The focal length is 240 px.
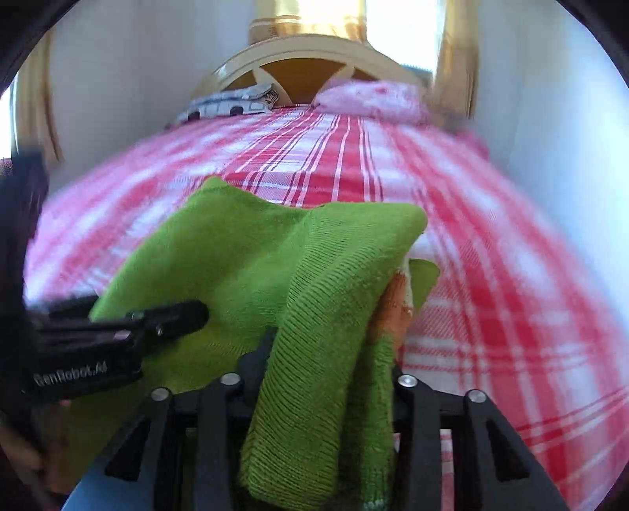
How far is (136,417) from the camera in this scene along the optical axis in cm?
4.9

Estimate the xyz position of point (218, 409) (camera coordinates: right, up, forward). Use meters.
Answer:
(-0.029, -0.041, 0.060)

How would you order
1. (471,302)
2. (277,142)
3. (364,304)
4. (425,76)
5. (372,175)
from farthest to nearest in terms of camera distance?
(425,76) → (277,142) → (372,175) → (471,302) → (364,304)

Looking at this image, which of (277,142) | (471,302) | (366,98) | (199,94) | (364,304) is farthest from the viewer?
(199,94)

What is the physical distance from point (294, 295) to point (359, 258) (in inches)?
1.19

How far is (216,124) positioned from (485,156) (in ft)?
4.979

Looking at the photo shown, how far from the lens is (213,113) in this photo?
3.504 ft

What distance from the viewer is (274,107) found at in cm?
123.7

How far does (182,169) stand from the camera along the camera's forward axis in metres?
0.397

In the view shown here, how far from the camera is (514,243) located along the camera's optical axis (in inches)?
9.49

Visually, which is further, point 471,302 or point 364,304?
point 471,302

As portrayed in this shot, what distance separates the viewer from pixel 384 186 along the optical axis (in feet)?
1.053

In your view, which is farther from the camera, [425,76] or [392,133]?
[425,76]

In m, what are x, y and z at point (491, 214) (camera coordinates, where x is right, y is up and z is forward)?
(0.266, 0.087, 0.293)

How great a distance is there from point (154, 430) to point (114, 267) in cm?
23.2

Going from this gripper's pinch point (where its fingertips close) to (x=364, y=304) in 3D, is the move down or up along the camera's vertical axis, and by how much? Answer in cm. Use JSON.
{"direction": "up", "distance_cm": 2.4}

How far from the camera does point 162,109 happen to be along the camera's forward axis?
1328 millimetres

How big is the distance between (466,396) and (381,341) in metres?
0.040

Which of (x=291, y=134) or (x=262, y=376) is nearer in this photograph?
(x=262, y=376)

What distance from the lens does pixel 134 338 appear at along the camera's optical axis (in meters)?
0.075

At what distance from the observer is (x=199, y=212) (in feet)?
0.566

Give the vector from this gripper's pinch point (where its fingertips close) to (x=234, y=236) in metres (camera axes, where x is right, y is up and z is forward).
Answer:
(-0.062, 0.062, 0.044)

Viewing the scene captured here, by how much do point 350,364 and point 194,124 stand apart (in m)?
1.353

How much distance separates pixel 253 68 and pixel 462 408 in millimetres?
1815

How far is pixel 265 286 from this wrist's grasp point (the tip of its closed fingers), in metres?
0.043

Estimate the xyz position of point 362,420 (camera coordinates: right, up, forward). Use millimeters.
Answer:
(15, -48, 67)

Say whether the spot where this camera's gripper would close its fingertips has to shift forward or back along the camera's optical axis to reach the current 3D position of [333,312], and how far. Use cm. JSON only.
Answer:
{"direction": "back", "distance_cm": 4.3}
